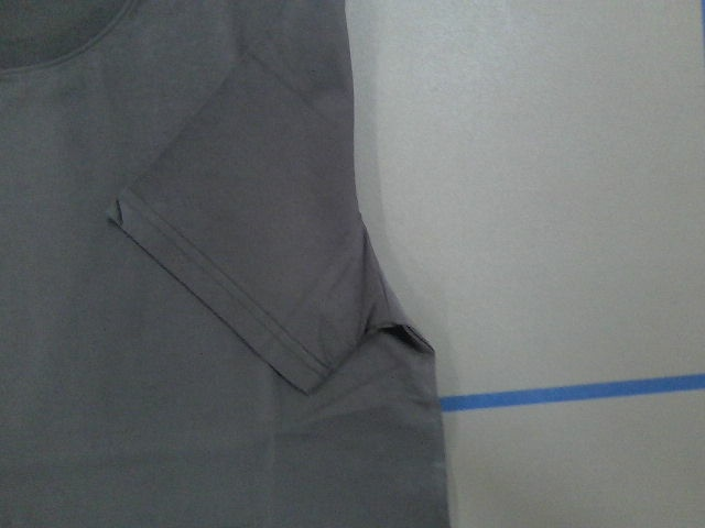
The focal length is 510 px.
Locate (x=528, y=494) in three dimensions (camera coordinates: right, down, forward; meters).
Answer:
(0.111, 0.148, 0.324)

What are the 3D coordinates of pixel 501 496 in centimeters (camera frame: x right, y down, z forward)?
(9.4, 15.0, 32.4)

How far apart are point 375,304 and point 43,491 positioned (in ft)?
0.798

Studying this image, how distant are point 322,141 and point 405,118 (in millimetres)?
55

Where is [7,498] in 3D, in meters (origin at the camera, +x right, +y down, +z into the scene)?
(-0.222, 0.152, 0.324)

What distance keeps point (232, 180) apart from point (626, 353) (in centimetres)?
27.3

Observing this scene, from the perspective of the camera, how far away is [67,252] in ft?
1.069

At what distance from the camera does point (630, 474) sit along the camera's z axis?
32.3cm

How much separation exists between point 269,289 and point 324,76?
14.0 centimetres

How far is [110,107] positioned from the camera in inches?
12.83

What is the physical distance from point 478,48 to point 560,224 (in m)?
0.123

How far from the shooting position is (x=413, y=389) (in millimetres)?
322

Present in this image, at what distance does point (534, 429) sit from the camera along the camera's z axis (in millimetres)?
324

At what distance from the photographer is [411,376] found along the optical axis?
32.3 cm

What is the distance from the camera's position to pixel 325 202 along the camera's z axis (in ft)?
1.060

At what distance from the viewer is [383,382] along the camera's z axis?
1.063 ft

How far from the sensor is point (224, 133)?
0.325 m

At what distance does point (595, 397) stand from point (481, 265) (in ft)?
0.363
